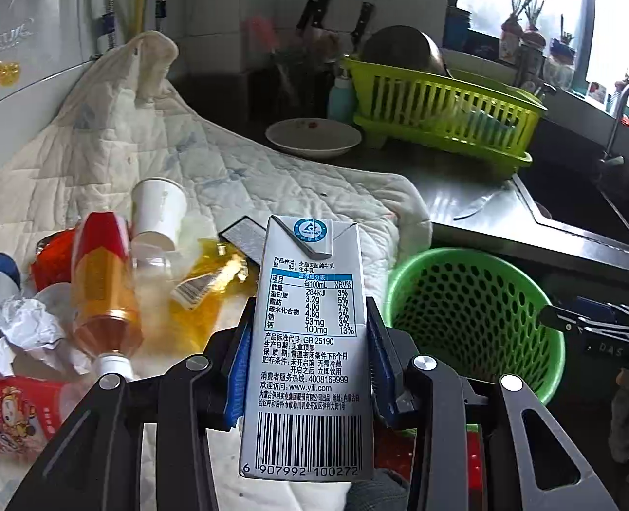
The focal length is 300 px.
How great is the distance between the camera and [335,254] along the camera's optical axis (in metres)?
0.12

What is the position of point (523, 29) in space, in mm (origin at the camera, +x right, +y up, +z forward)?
(634, 651, 530)

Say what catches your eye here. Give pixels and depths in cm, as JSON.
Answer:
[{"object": "quilt", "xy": [192, 178], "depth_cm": 43.1}, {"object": "basket", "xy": [411, 271], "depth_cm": 38.9}, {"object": "carton", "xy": [309, 344], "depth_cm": 9.9}]

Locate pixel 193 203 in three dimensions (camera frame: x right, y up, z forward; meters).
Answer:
(-0.170, 0.070, 0.393)

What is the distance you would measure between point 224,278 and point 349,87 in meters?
0.54

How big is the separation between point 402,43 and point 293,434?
0.62 metres

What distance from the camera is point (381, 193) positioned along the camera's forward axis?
0.42 m

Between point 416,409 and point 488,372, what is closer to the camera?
point 416,409

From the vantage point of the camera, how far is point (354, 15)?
0.62 m

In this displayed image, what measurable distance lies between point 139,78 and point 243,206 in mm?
278

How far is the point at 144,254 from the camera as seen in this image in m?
0.26

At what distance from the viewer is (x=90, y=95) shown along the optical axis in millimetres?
312

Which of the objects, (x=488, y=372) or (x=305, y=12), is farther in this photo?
(x=305, y=12)

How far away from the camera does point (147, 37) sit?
0.31m

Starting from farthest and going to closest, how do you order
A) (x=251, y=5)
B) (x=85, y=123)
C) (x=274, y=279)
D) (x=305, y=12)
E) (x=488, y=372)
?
(x=305, y=12) > (x=251, y=5) > (x=488, y=372) > (x=85, y=123) > (x=274, y=279)

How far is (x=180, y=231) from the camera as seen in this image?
347 millimetres

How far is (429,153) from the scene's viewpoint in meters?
0.59

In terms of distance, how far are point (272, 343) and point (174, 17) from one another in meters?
0.76
